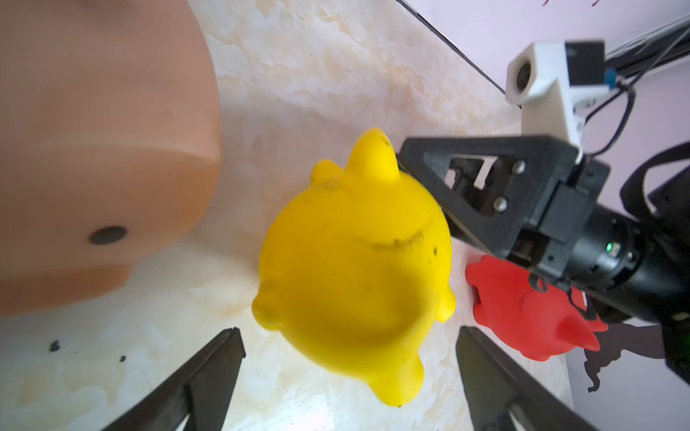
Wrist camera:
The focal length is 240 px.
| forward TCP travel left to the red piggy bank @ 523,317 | 11.5 centimetres |
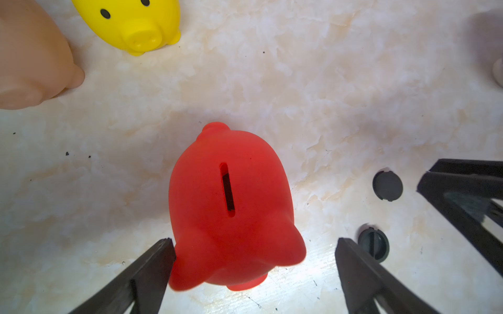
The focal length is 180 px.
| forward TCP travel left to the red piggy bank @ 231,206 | 2.2 centimetres |
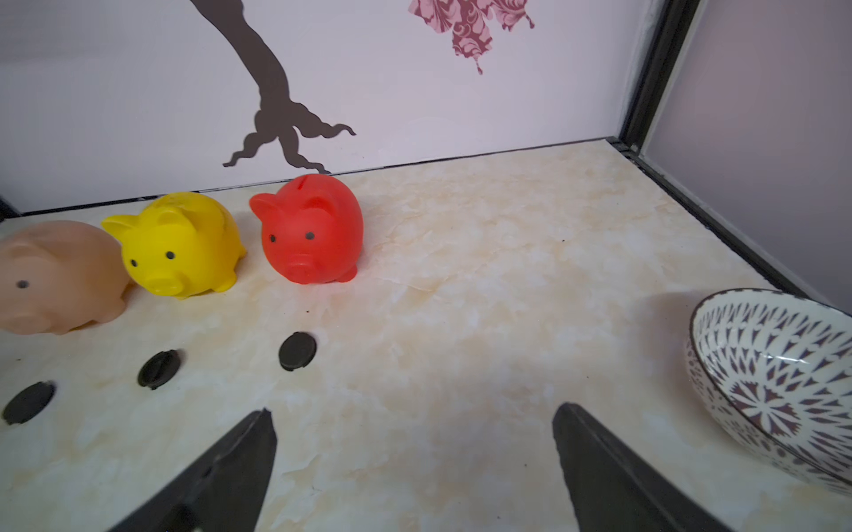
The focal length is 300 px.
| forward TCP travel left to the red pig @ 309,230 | 20.5 centimetres |
